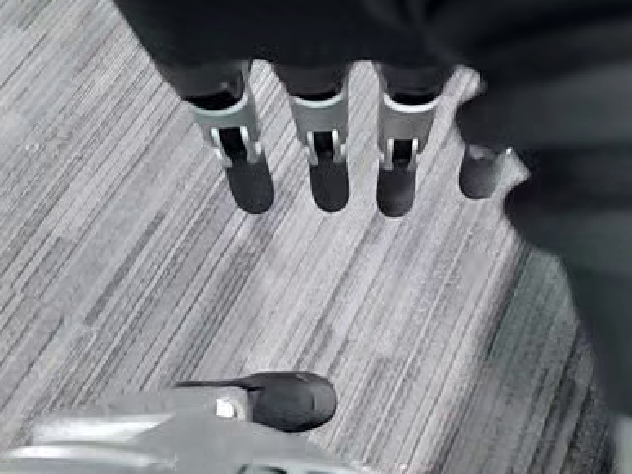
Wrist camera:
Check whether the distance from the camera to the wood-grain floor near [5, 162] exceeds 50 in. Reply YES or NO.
NO

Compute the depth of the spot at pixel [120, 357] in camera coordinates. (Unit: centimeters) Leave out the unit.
51.2

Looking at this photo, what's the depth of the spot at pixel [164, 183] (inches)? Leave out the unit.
22.1

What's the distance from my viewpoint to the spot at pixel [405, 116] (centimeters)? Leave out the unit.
16.5

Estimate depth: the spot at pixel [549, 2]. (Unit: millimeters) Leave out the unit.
52

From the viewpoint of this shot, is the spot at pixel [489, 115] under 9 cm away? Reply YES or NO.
YES

